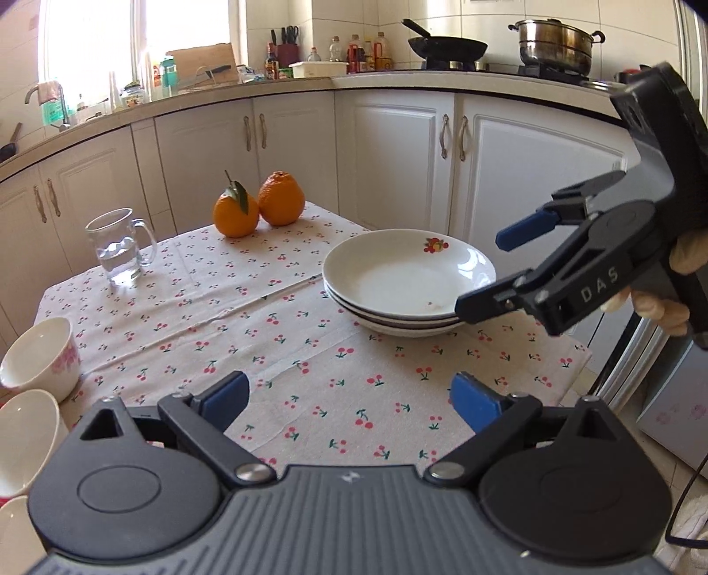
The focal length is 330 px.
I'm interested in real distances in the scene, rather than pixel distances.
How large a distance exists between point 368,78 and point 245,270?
0.960 metres

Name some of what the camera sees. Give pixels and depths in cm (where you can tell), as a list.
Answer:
- pale stone countertop (274,86): 103.3 cm
- black frying pan (445,44): 88.5 cm
- lidded steel stockpot (555,44)

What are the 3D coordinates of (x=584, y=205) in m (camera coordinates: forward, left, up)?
(0.170, -0.153, 0.060)

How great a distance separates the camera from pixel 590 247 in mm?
117

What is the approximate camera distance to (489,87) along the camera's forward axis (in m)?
0.680

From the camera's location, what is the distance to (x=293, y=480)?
55 millimetres

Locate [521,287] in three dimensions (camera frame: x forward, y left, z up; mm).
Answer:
(146, -83, 5)

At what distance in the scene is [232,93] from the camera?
95.6 cm

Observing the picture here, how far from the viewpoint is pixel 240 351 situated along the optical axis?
30.0 centimetres

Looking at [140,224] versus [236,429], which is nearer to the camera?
[236,429]

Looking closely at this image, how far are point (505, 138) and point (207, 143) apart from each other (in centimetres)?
99.6

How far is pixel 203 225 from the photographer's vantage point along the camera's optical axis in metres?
1.179

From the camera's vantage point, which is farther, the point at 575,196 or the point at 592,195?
the point at 575,196

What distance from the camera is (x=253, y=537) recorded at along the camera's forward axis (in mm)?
39

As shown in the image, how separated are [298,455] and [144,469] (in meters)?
0.180

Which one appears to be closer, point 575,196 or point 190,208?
point 575,196

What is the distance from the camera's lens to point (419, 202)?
3.685 ft

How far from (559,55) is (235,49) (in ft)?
4.979
